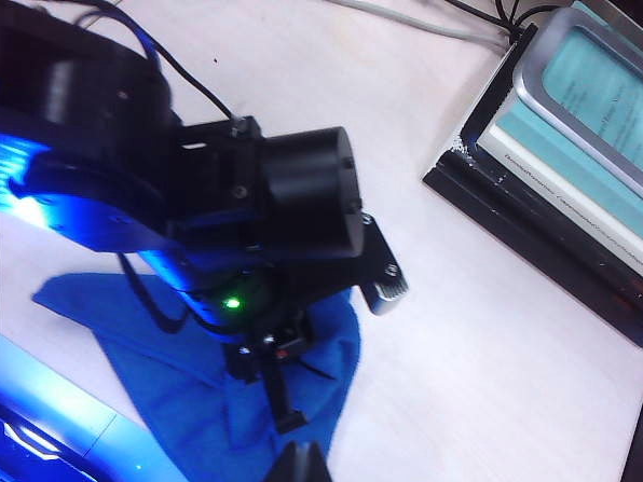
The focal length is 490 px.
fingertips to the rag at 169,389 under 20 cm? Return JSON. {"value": false}
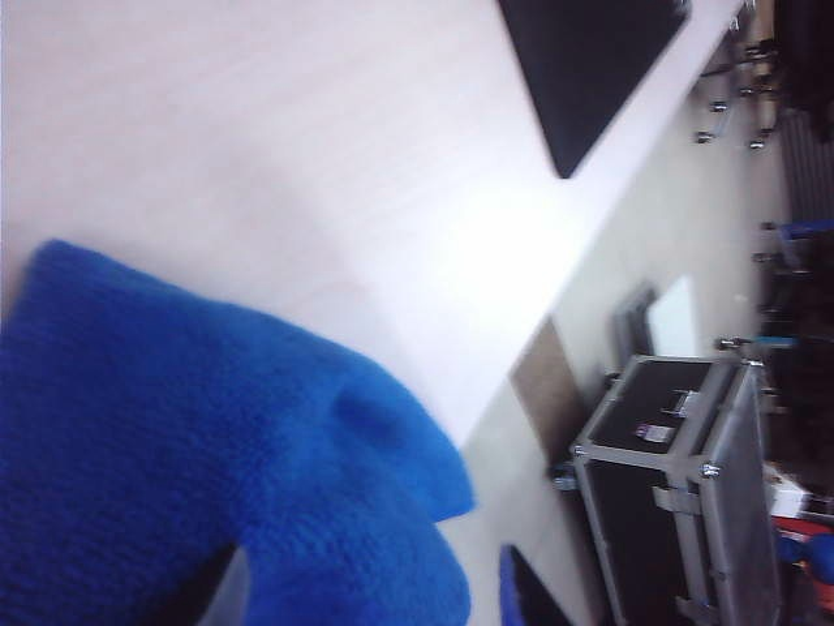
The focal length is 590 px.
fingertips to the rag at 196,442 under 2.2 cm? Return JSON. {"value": false}
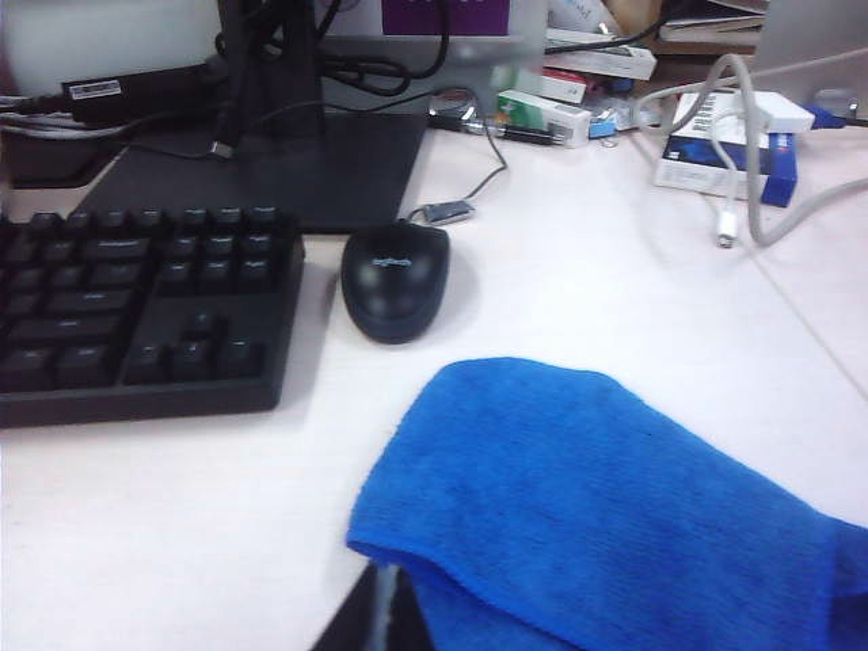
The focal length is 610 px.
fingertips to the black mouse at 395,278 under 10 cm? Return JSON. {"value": false}
